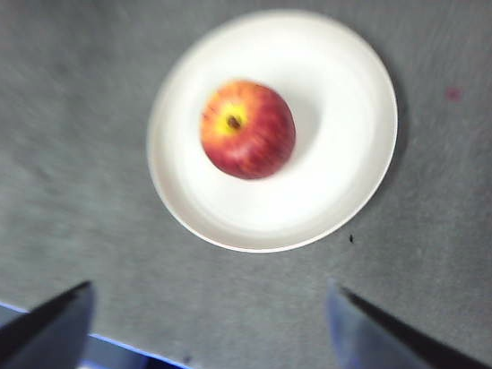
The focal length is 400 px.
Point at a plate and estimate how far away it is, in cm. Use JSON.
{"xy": [332, 80], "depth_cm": 34.0}
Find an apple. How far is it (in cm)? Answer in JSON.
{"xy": [246, 127], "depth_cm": 28.7}
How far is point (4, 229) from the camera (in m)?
0.426
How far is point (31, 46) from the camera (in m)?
0.473
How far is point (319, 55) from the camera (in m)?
0.342
